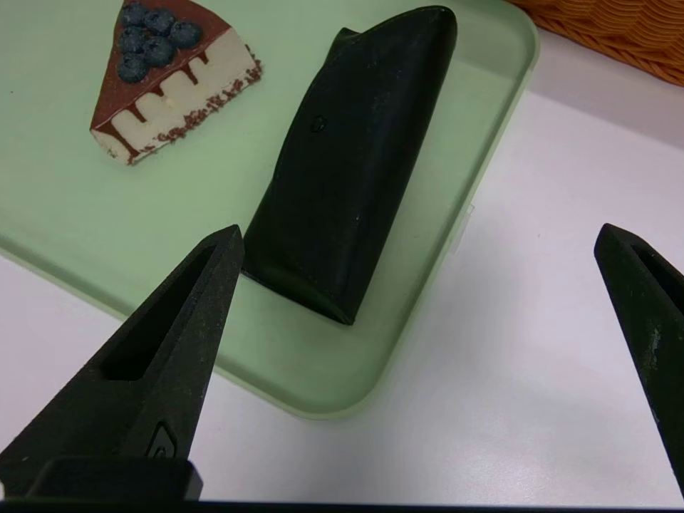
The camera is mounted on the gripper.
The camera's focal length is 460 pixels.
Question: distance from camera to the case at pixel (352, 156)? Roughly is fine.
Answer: 9 in

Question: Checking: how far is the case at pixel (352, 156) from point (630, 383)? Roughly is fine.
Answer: 7 in

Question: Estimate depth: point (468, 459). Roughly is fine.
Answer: 9 in

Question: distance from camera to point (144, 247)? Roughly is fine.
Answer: 10 in

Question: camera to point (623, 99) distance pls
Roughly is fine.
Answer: 10 in

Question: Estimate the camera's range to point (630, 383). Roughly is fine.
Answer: 9 in

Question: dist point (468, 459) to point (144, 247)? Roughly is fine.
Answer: 8 in

